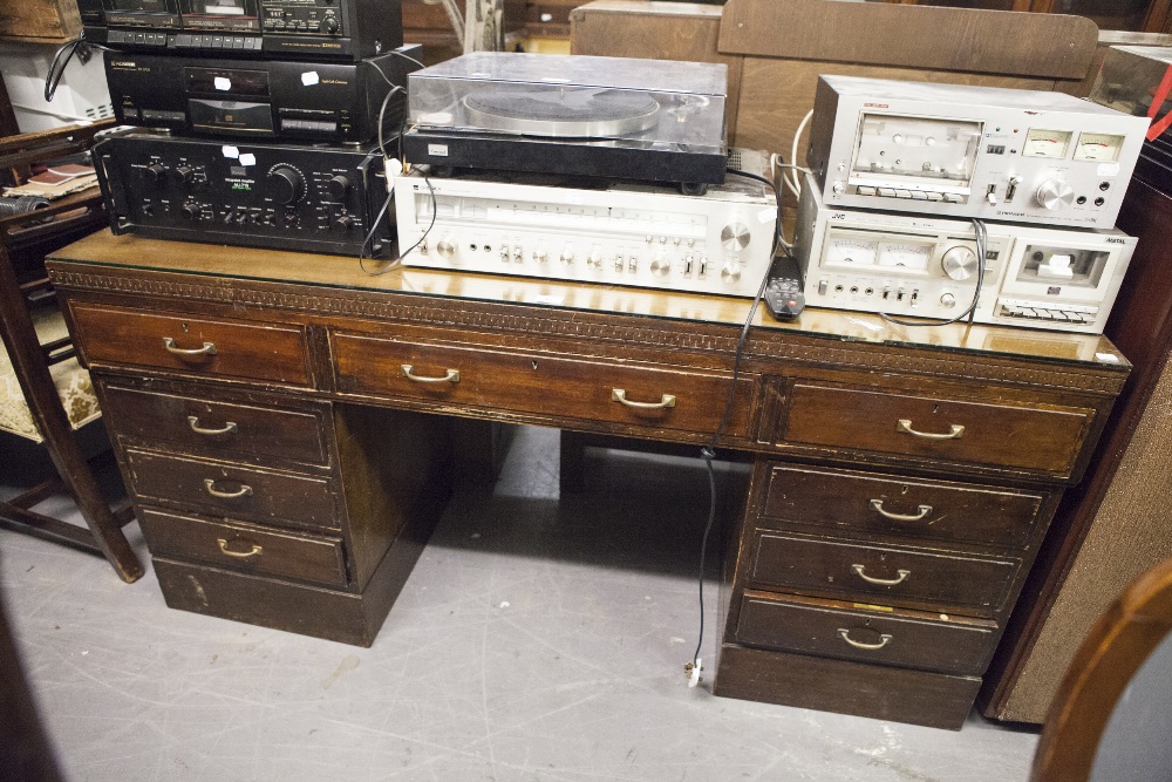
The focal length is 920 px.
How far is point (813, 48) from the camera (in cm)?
171.8
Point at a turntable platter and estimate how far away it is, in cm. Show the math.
Pixel: (563, 111)
Opposite edges: (464, 107), (656, 114)
Size in the image = sqrt((656 - 464)**2 + (114 - 107)**2) = 192 px
Real size ~ 28.4 cm
Distance from the camera = focal length * real size / size in the image = 920 * 28.4 / 192 = 136.1 cm
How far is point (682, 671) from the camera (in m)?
1.682
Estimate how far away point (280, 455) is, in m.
1.537
